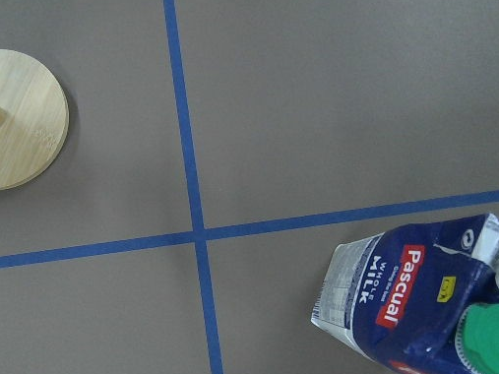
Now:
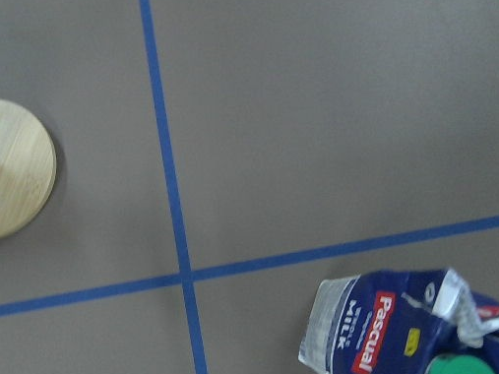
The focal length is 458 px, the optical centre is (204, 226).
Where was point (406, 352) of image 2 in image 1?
[440, 299]
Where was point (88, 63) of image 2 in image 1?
[103, 14]
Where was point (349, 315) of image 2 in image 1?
[373, 270]
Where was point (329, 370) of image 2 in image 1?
[348, 326]
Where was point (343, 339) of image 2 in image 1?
[365, 293]
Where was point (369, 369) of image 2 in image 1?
[395, 321]
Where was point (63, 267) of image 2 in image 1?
[74, 222]
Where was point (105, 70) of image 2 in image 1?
[122, 22]
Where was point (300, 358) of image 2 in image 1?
[313, 320]
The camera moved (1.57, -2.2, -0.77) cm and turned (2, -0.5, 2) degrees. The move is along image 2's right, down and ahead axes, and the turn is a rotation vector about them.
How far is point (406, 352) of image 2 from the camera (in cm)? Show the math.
In image 1: (440, 299)
Lens distortion: small
Corrected for the turn = (440, 299) rotated by (-2, 0.5, -2) degrees = (449, 307)
Parallax in y = 307 - 352 = -45 px
Pixels from centre = 307 - 226 = 81 px
Depth = (focal length * move down - pixels from centre * move ahead) / parallax = (458 * (-2.2) - 81 * (-0.77)) / (-45) = (-1007.6 - (-62.37)) / (-45) = -945.23 / (-45) = 21.0 cm
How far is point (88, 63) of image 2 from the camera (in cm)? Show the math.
In image 1: (103, 14)
Lens distortion: small
Corrected for the turn = (103, 14) rotated by (-2, 0.5, -2) degrees = (102, 37)
Parallax in y = 37 - 63 = -26 px
Pixels from centre = 37 - 226 = -189 px
Depth = (focal length * move down - pixels from centre * move ahead) / parallax = (458 * (-2.2) - (-189) * (-0.77)) / (-26) = (-1007.6 - 145.53) / (-26) = -1153.13 / (-26) = 44.4 cm
